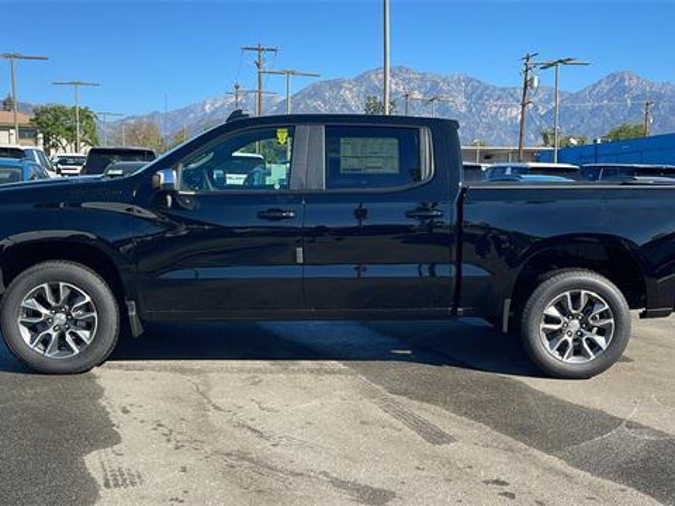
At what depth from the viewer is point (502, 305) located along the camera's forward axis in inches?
211

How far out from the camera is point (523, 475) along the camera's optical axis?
3.72 metres

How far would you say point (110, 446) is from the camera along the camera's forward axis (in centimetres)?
405

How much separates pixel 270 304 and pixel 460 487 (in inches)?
85.7

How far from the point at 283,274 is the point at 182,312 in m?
0.84

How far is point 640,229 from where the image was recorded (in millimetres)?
5249

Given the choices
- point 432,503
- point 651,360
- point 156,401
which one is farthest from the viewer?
point 651,360

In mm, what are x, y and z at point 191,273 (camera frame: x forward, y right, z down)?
(5162, -1089, 152)

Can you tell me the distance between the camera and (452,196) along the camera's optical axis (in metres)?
5.22

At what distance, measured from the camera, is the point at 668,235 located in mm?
5257

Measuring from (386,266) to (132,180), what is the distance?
6.58ft

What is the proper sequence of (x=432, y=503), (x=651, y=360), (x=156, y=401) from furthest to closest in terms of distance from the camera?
(x=651, y=360) > (x=156, y=401) > (x=432, y=503)

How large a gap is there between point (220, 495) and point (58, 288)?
2508mm

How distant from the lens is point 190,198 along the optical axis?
16.9ft

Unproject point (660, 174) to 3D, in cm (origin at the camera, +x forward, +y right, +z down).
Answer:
(1658, 777, -188)

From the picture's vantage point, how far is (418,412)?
182 inches

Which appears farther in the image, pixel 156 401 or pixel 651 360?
pixel 651 360

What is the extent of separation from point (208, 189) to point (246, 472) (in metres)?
2.30

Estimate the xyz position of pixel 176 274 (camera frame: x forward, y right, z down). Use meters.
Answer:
(5.17, -1.21, 0.16)

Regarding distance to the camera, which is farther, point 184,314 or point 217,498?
point 184,314

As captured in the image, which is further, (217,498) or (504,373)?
(504,373)

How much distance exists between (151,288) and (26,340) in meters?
1.03

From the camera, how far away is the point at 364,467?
3.80 metres
